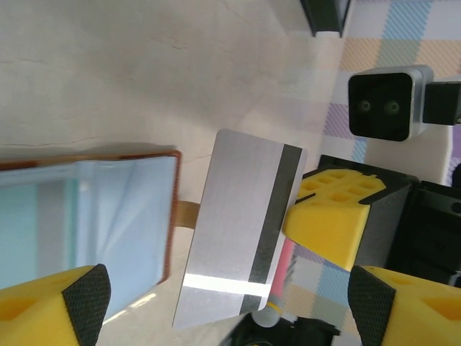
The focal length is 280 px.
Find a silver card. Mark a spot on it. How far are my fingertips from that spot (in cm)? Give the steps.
Where the fingertips would meet: pixel (228, 281), depth ~ 9.3 cm
Silver card: pixel (241, 231), depth ~ 12.5 cm
Forward = object depth - fingertip depth = 12.5 - 9.3 = 3.2 cm
Right of the fingertips ~ 0.6 cm
Down from the fingertips ~ -1.0 cm
Total distance = sqrt(forward**2 + right**2 + down**2) = sqrt(3.2**2 + 0.6**2 + (-1.0)**2) = 3.4 cm
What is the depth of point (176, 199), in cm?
21.3
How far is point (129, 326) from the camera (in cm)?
20.9
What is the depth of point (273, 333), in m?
0.485
